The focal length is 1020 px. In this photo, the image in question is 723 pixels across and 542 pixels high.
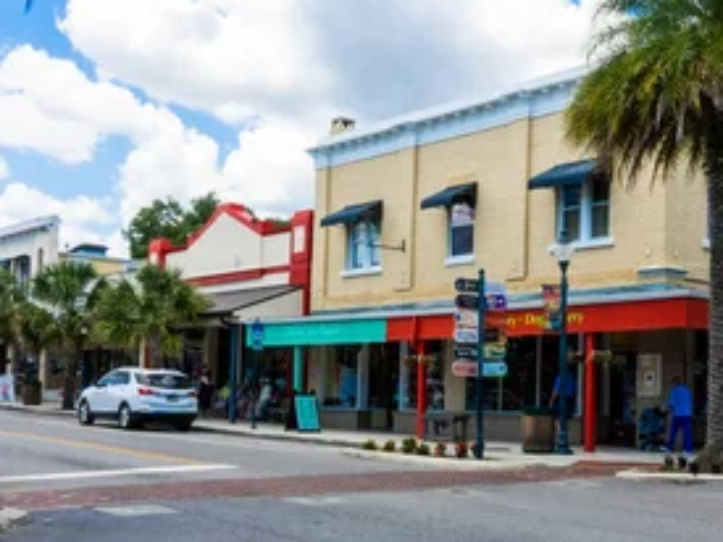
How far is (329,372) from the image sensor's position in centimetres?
3145

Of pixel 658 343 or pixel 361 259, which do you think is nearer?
pixel 658 343

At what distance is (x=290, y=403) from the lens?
1094 inches

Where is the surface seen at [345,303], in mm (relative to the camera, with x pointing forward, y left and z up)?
(30093, 428, -979)

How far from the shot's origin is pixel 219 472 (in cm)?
1569

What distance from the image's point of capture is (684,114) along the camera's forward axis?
16549 mm

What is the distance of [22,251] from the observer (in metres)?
54.3

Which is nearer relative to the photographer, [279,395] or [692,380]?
[692,380]

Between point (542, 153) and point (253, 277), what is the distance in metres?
13.6

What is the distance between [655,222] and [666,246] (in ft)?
2.00

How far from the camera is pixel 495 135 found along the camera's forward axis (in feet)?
86.0

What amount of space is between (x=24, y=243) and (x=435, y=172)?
106 ft

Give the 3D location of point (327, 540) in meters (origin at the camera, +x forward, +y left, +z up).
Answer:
(9.16, 0.31, -2.43)

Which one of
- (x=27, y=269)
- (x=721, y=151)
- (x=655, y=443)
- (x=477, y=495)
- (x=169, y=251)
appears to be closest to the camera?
(x=477, y=495)

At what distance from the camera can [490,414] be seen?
25.4 meters

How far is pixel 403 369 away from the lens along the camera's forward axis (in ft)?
92.7

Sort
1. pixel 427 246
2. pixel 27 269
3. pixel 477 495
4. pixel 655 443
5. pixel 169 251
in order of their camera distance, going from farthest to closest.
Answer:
1. pixel 27 269
2. pixel 169 251
3. pixel 427 246
4. pixel 655 443
5. pixel 477 495

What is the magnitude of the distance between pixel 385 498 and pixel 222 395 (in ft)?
72.5

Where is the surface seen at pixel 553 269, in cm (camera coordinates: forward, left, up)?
(2401, -455, 3)

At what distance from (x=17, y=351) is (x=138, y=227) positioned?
15.7m

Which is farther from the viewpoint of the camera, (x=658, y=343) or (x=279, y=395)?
(x=279, y=395)

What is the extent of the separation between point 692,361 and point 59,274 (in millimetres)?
26525

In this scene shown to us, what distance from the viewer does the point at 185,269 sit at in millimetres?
39048
